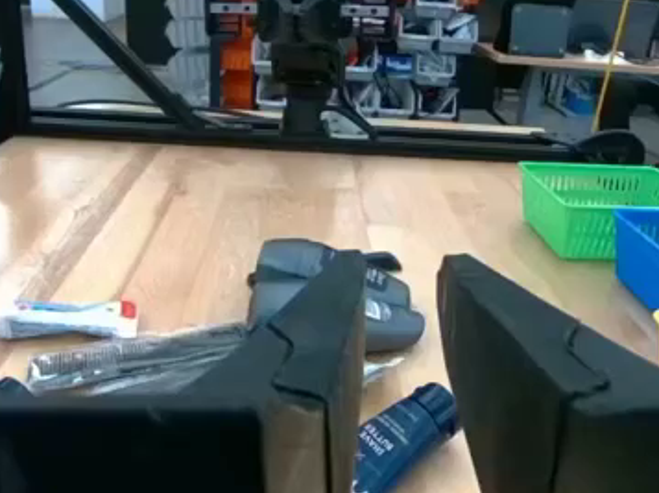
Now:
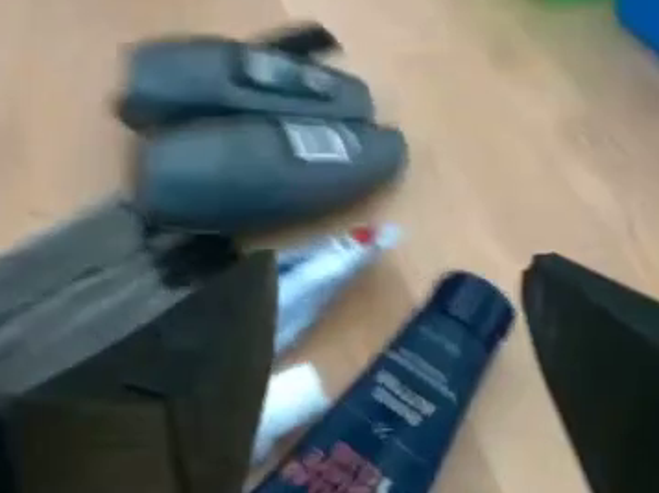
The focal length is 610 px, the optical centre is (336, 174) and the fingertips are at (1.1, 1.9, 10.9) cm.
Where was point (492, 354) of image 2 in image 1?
[443, 438]
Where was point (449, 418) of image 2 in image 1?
[404, 458]
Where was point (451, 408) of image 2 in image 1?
[406, 453]
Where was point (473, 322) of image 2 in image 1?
[433, 410]
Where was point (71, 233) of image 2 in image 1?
[205, 336]
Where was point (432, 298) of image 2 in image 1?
[412, 393]
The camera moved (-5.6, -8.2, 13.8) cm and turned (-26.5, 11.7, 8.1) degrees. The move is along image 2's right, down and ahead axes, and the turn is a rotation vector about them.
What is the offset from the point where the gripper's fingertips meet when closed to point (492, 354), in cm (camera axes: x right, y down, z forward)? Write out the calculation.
Match in image 1: (443, 438)
Lens distortion: small
With the camera's turn undone = (443, 438) rotated by (26.5, -11.7, -8.1) degrees = (326, 132)
Parallax in y = 132 − 354 = -222 px
Pixels from centre = 132 − 174 = -42 px
Depth = (focal length × move down − pixels from centre × move ahead) ÷ parallax = (610 × (-8.2) − (-42) × 13.8) ÷ (-222) = (-5002 − (-579.6)) ÷ (-222) = -4422.4 ÷ (-222) = 19.9 cm
Right of the camera = (x − centre x) × depth ÷ focal length = (492 − 336) × 19.9 ÷ 610 = 5.1 cm
Down from the camera = (y − centre y) × depth ÷ focal length = (354 − 174) × 19.9 ÷ 610 = 5.9 cm
From the fingertips = (right, down, depth) − fingertips = (5.1, 5.9, 19.9) − (1.1, 1.9, 10.9) = (4.0, 4.0, 9.0) cm
Between the fingers? no
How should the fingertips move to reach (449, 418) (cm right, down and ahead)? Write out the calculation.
Match in image 1: (404, 458)
Lens distortion: small
With the camera's turn undone = (404, 458) rotated by (26.5, -11.7, -8.1) degrees = (293, 155)
Parallax in y = 155 − 418 = -263 px
Pixels from centre = 155 − 174 = -19 px
Depth = (focal length × move down − pixels from centre × move ahead) ÷ parallax = (610 × (-8.2) − (-19) × 13.8) ÷ (-263) = (-5002 − (-262.2)) ÷ (-263) = -4739.8 ÷ (-263) = 18.0 cm
Right of the camera = (x − centre x) × depth ÷ focal length = (449 − 336) × 18.0 ÷ 610 = 3.3 cm
Down from the camera = (y − centre y) × depth ÷ focal length = (418 − 174) × 18.0 ÷ 610 = 7.2 cm
From the fingertips = (right, down, depth) − fingertips = (3.3, 7.2, 18.0) − (1.1, 1.9, 10.9) = (2.2, 5.3, 7.1) cm
Between the fingers? no
